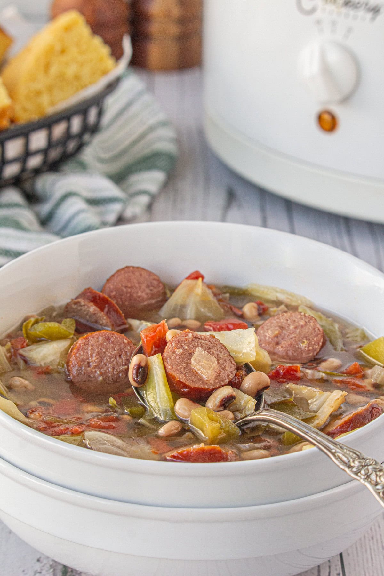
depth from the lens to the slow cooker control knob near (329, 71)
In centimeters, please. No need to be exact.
The depth is 61 cm.
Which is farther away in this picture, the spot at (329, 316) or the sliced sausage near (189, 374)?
the spot at (329, 316)
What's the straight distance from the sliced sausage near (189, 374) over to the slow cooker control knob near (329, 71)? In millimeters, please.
Looks like 240 mm.
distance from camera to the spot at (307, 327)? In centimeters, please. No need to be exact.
Approximately 51 cm.
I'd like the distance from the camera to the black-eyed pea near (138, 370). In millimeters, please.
It's roughly 456 mm from the lens.
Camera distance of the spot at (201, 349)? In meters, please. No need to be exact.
It's about 0.46 m away.
